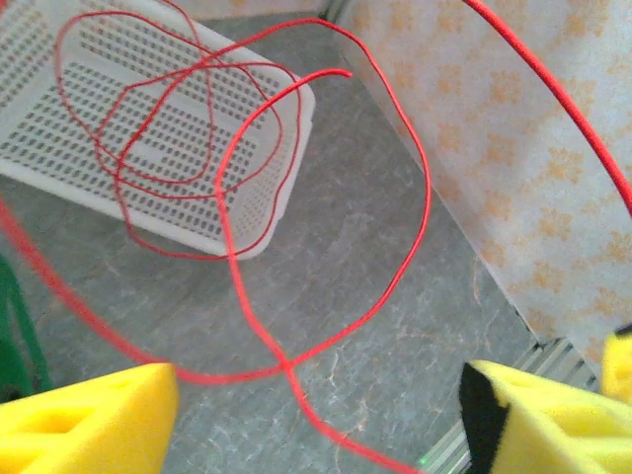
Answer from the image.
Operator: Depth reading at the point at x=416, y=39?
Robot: Approximately 65.5 centimetres
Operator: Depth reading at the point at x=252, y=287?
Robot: Approximately 47.5 centimetres
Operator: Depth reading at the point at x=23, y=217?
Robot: Approximately 40.8 centimetres
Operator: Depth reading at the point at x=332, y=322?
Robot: Approximately 49.7 centimetres
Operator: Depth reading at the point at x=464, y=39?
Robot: Approximately 59.3 centimetres
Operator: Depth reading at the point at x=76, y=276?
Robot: Approximately 40.6 centimetres
